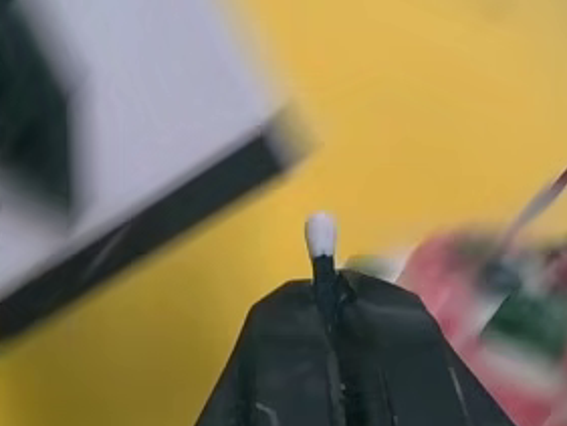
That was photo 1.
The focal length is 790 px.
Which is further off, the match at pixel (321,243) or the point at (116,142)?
The point at (116,142)

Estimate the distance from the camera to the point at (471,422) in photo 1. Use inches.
2.7 in

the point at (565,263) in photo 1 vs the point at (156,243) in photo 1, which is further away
The point at (565,263) in photo 1

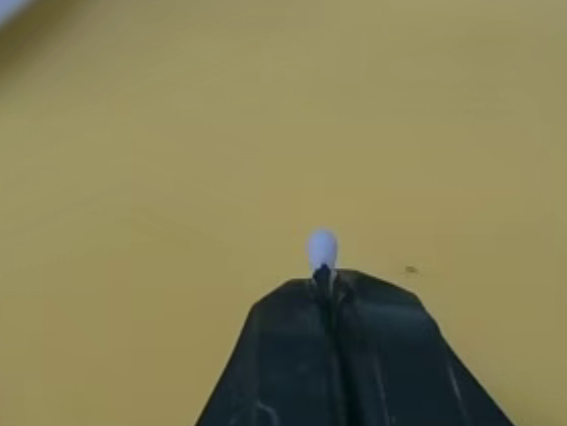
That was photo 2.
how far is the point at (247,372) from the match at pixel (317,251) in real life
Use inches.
1.8 in

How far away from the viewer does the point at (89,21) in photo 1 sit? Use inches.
7.1 in

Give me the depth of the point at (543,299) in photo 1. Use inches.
9.0 in

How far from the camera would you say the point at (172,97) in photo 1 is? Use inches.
6.7 in

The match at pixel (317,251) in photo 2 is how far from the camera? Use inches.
4.6 in

